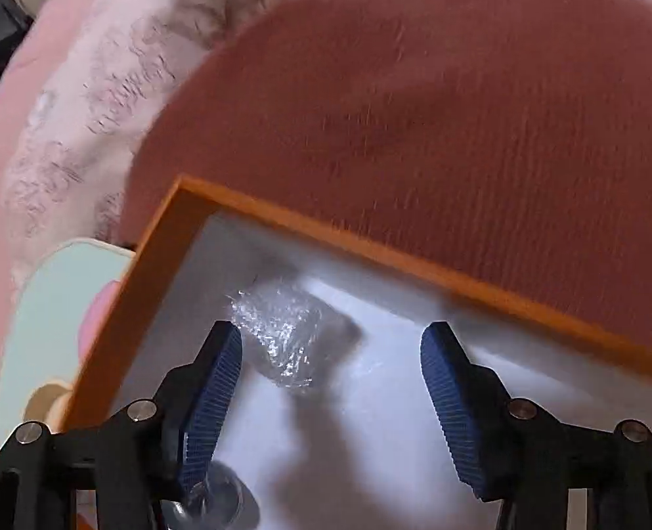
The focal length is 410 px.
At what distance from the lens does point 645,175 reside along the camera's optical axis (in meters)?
0.099

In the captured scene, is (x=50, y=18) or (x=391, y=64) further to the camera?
(x=50, y=18)

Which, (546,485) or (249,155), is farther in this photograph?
(249,155)

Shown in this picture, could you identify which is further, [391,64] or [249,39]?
[249,39]

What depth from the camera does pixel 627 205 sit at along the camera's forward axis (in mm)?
100

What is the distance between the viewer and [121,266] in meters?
0.189

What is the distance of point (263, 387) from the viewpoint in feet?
0.476

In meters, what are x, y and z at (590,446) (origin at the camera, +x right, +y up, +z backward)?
(0.054, -0.039, -0.064)

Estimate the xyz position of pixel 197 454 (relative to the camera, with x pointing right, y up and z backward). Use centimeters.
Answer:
(-2.7, -4.1, -7.6)

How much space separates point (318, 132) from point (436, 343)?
86 mm

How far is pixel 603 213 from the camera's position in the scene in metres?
0.103

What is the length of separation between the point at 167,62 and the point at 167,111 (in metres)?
0.047

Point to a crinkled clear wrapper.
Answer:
(284, 327)

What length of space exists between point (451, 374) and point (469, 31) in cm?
12.6

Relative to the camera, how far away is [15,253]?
0.779ft

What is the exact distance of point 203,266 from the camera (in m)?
0.123

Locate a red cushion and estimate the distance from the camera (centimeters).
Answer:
(461,104), 12.2 centimeters

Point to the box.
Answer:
(527,307)

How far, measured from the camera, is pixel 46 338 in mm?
190

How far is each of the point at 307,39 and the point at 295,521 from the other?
192 millimetres
